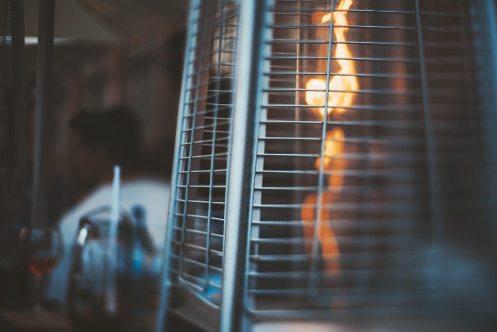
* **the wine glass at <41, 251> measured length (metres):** 0.16
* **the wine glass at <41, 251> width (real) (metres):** 0.09
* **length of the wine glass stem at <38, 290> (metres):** 0.07
